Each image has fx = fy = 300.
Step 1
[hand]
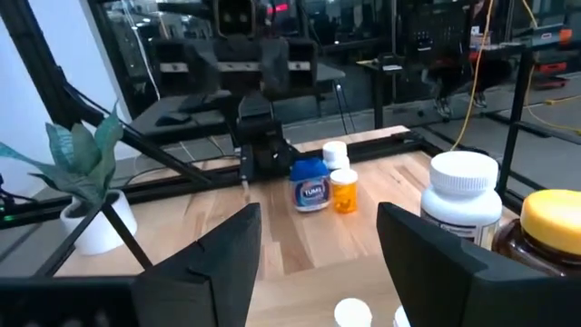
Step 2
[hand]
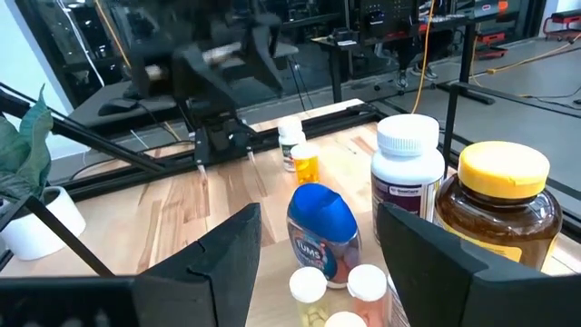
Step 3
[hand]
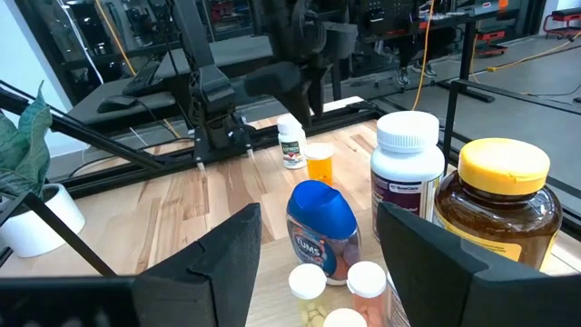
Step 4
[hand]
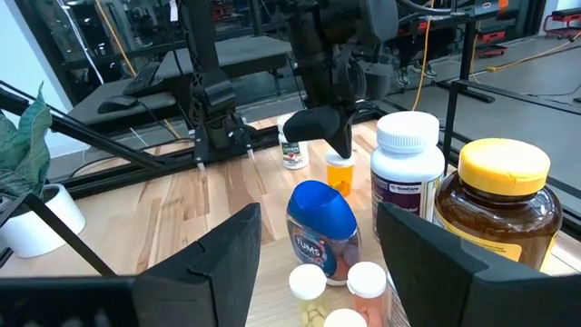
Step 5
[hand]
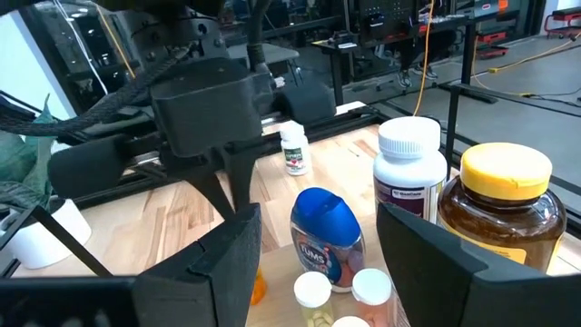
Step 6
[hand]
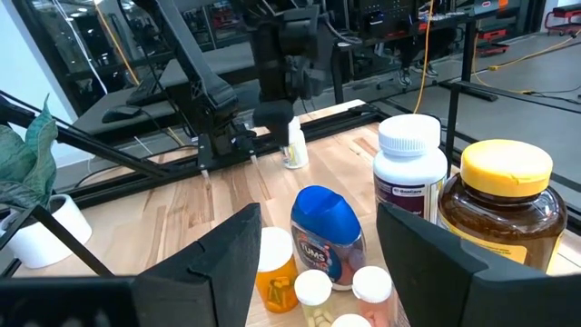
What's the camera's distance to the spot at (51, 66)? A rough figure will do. 9 ft, roughly.
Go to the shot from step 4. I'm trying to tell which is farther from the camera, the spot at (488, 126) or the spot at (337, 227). Probably the spot at (488, 126).
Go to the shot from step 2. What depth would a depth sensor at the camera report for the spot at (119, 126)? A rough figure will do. Approximately 3 ft.
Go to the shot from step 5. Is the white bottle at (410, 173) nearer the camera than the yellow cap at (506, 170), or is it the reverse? The yellow cap is closer.
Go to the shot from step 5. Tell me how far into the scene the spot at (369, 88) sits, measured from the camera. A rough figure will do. It's roughly 11 ft from the lens.
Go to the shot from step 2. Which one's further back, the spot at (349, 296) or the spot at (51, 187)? That's the spot at (51, 187).
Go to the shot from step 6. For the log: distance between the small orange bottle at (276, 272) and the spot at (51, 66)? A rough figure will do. 12 ft
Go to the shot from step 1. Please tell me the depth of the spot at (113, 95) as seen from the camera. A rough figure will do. I'd say 10 ft.
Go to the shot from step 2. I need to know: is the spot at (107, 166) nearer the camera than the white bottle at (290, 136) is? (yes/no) no
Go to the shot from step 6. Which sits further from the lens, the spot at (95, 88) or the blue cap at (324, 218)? The spot at (95, 88) is the more distant one.
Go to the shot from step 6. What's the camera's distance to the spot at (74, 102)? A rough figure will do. Estimated at 10 ft.
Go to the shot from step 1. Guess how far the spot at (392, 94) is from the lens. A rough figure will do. About 11 ft from the camera.
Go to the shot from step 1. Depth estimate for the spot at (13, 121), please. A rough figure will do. Estimated at 6 ft.
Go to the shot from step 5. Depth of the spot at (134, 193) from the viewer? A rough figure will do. It's roughly 2 ft from the lens.
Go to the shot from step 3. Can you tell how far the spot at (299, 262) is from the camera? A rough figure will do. Looks like 1 ft.
